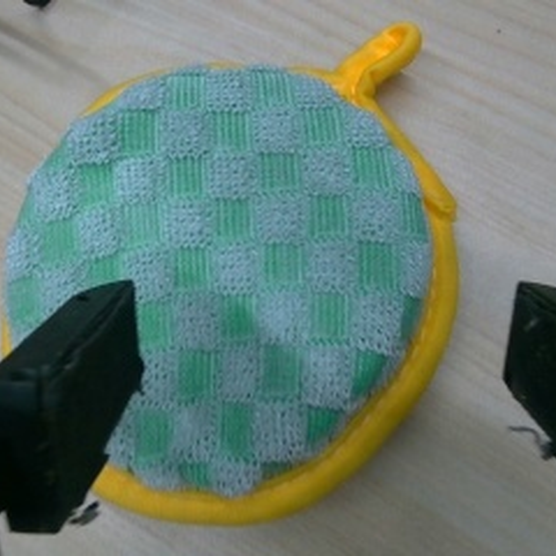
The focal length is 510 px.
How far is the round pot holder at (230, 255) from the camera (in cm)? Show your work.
True size ≈ 10.8 cm
Edges: (186, 67), (278, 514)
Size in the image = √((278 − 186)² + (514 − 67)²) = 456 px
Depth = focal length × true size ÷ size in the image = 510 × 10.8 ÷ 456 = 12.1 cm
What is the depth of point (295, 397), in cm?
10.8
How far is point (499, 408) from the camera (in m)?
0.13
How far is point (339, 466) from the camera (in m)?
0.12
